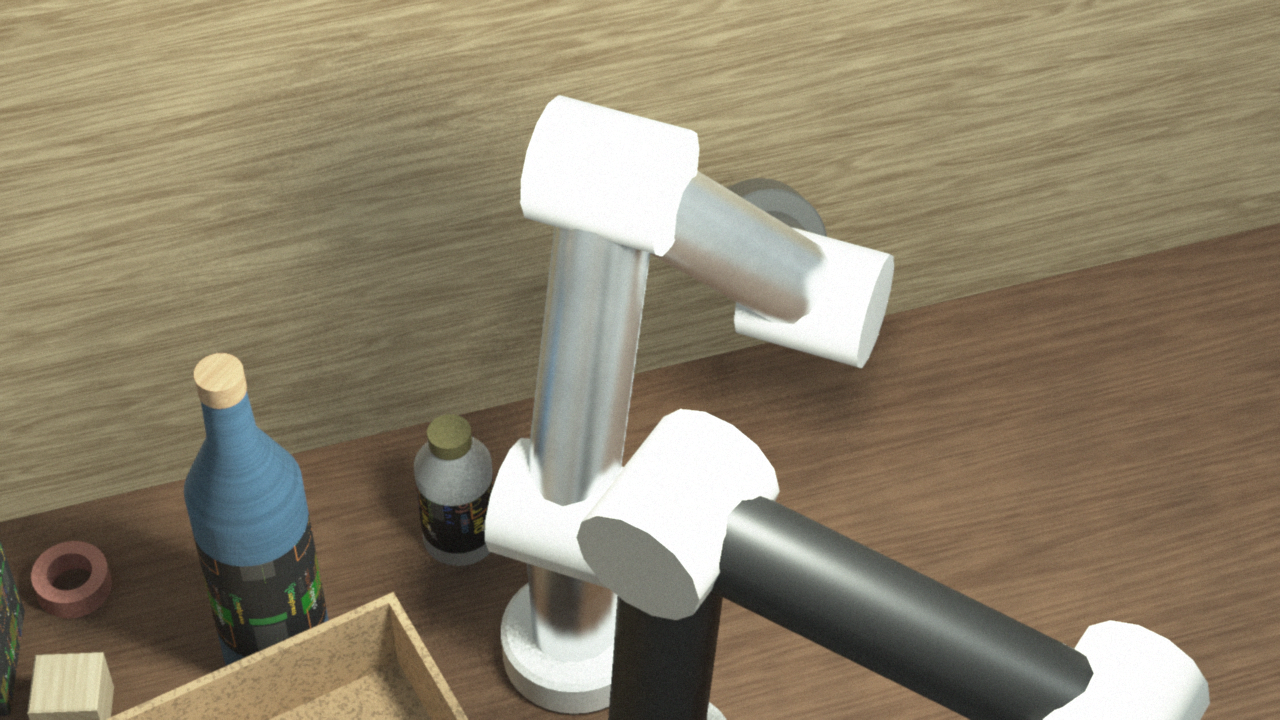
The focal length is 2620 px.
The depth of the surface at (x=276, y=430) is 2.3 meters.
The block at (x=71, y=687) appears at a camera distance of 1.8 meters.
The Euclidean distance from the bottle at (x=453, y=491) to the block at (x=71, y=687) measures 0.3 meters.
The bottle at (x=453, y=491) sits 1.8 meters from the camera.
The camera is separated from the surface at (x=471, y=398) by 2.3 meters.
The z-distance from the camera to the surface at (x=859, y=181) is 2.3 meters.
